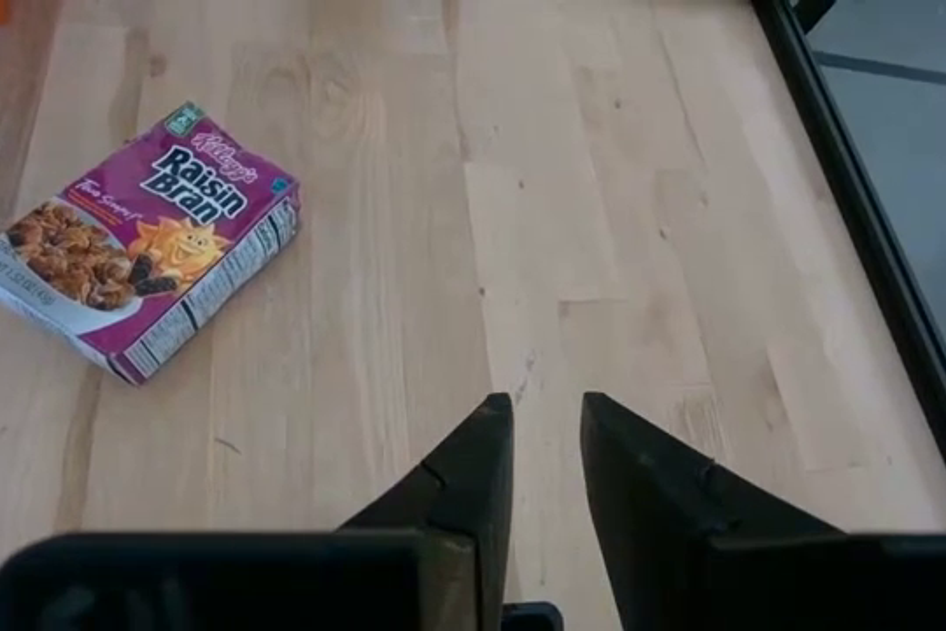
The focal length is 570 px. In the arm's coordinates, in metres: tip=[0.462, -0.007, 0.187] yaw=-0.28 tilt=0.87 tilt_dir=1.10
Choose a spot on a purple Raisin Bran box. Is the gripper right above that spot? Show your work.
Purple Raisin Bran box: pixel (123, 262)
Spot straight below the gripper: (425, 535)
Gap right in the image ≈ -0.141 m
Gap up in the image ≈ 0.098 m
Image right, in the arm's axes = (cos(yaw), sin(yaw)) = (cos(-0.28), sin(-0.28)) = (0.961, -0.276)
Image up, in the arm's axes = (-sin(yaw), cos(yaw)) = (0.276, 0.961)
Move = gap right * image right + gap up * image up = -0.141 * (0.961, -0.276) + 0.098 * (0.276, 0.961) = (-0.108, 0.133) m
New position = tip + move = (0.462, -0.007) + (-0.108, 0.133) = (0.354, 0.126) m
Distance to move = sqrt((-0.108)^2 + 0.133^2) = 0.171 m
Lined up (within 0.02 m)? 0.171 >= 0.02, so no
